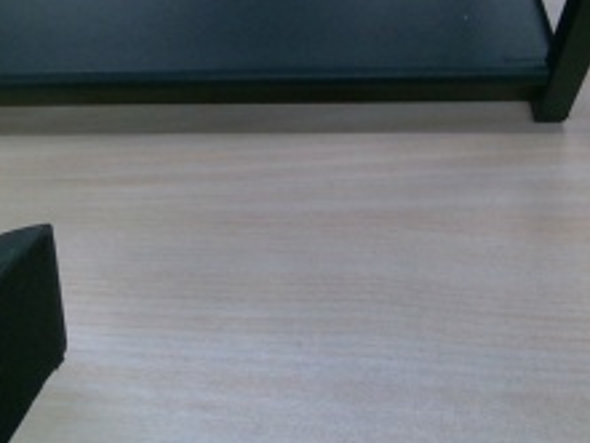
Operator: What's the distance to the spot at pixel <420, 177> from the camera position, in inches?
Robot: 7.3
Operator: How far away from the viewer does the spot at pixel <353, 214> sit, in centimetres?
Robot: 17.9
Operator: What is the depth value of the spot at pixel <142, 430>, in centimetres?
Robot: 14.5
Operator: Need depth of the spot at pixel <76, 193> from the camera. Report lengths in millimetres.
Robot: 192
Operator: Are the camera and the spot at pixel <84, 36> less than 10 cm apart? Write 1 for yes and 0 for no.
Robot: 0
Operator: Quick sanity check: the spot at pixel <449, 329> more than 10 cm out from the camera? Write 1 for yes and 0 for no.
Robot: 1
